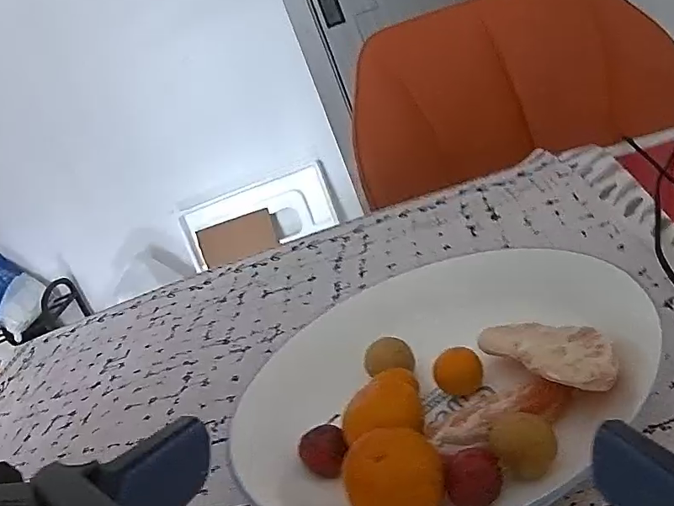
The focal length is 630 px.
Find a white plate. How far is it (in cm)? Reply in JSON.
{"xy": [443, 305], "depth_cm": 35.8}
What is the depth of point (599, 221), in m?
0.428
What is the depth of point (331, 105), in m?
1.728
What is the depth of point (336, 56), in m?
1.676
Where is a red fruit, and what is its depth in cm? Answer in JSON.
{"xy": [470, 472], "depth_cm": 23.1}
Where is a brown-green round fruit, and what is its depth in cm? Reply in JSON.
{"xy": [522, 438], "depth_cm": 23.5}
